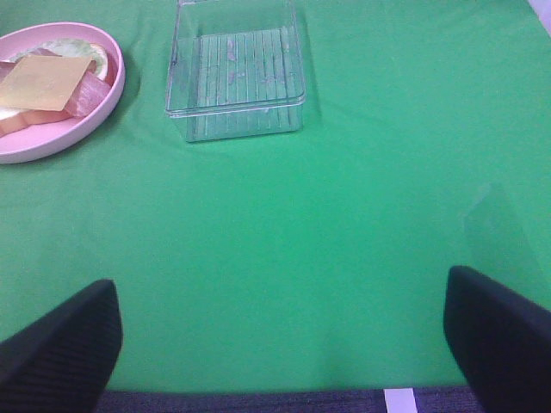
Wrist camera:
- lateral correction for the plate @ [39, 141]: 9.3 in to the left
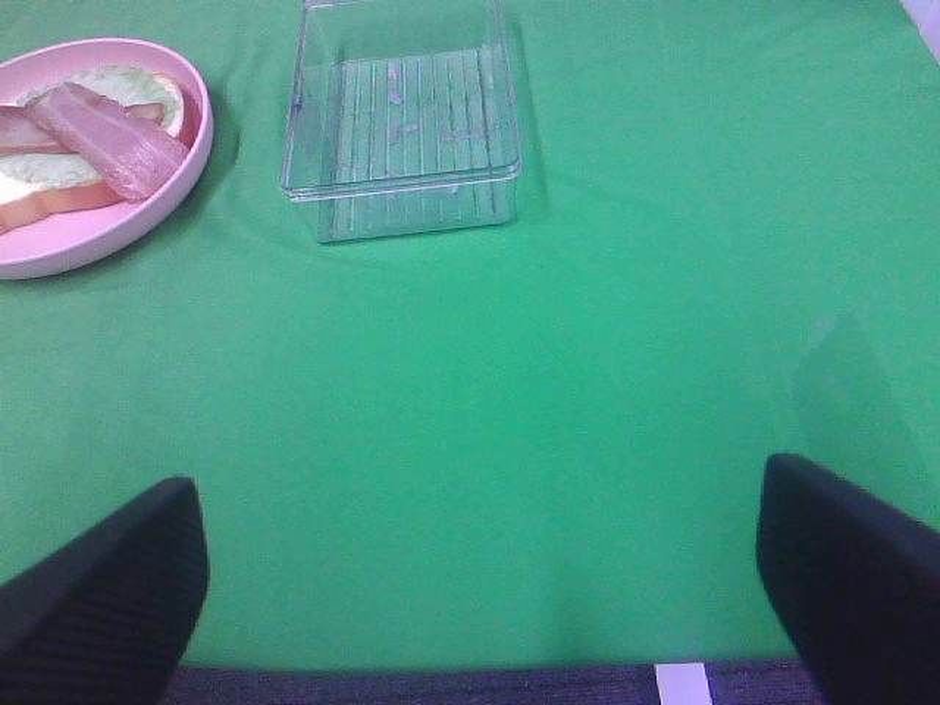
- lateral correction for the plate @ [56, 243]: 9.5 in to the left
